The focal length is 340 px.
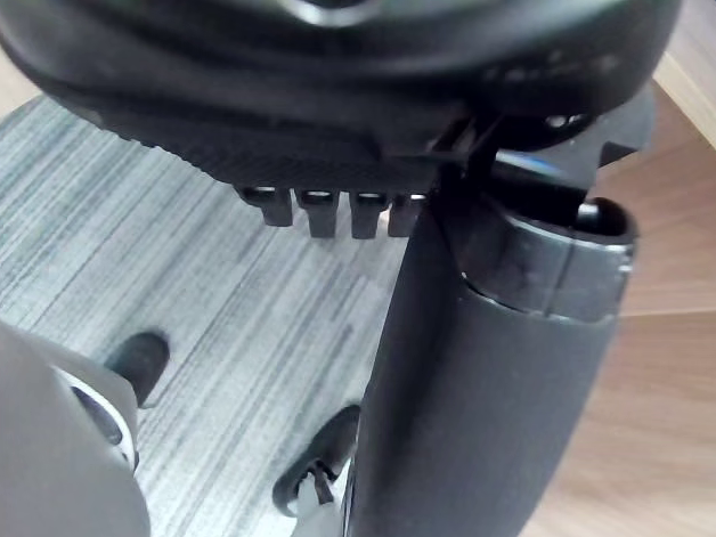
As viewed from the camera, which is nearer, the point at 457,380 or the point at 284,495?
the point at 457,380

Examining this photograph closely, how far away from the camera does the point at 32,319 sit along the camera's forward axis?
49.0 cm

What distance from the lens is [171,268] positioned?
0.554 metres

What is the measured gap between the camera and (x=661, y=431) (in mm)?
420

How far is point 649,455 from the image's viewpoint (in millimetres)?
421

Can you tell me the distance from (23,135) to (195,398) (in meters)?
0.463

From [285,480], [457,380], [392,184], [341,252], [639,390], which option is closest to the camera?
[457,380]

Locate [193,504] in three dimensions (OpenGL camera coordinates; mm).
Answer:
(-247, -354, -505)

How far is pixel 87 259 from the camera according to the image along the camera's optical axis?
52.3 centimetres

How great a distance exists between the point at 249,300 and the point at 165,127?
55.0 cm

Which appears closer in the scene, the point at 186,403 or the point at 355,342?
the point at 186,403

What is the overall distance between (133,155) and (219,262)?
209 mm

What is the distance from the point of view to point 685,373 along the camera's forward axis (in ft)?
1.385

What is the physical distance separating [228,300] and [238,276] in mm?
43

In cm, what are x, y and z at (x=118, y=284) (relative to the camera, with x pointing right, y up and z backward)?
(-35.8, -2.5, -52.9)

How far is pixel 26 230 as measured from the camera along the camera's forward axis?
0.507m

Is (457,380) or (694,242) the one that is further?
(694,242)

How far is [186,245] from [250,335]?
17.7 centimetres

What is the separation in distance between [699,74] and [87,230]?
2.416 ft

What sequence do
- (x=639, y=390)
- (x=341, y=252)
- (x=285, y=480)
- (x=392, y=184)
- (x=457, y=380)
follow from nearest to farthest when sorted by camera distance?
1. (x=457, y=380)
2. (x=392, y=184)
3. (x=639, y=390)
4. (x=285, y=480)
5. (x=341, y=252)

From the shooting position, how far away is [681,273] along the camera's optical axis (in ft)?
1.589

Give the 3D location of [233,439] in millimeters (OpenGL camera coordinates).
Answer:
(-197, -271, -536)

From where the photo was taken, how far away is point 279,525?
53.4 cm
